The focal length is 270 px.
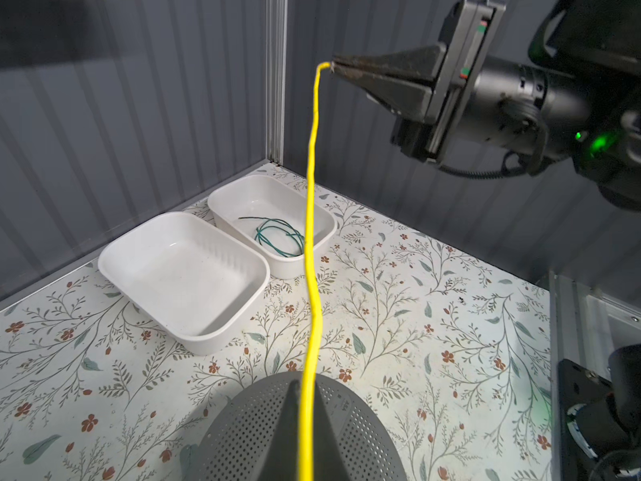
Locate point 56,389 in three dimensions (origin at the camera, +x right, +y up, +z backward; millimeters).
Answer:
(-327, -172, -311)

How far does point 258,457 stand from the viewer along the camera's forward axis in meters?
0.247

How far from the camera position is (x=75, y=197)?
0.428 metres

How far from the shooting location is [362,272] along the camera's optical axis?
1.713 ft

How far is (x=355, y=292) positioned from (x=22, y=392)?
471mm

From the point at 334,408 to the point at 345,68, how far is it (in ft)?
0.980

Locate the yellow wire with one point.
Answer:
(311, 187)

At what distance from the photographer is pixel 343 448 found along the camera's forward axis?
10.43 inches

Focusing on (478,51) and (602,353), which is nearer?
(478,51)

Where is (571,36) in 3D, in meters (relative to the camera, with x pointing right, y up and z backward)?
(0.166, 0.127, -0.192)

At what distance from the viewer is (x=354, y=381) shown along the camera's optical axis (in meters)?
0.377

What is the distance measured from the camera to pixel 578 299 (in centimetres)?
54.9

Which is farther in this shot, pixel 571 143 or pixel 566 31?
pixel 571 143

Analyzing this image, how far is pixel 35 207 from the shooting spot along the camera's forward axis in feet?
1.272

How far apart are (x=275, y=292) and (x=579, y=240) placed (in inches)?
22.74

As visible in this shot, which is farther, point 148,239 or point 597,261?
point 597,261

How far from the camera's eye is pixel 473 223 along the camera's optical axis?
62.7 centimetres

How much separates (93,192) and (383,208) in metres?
0.632
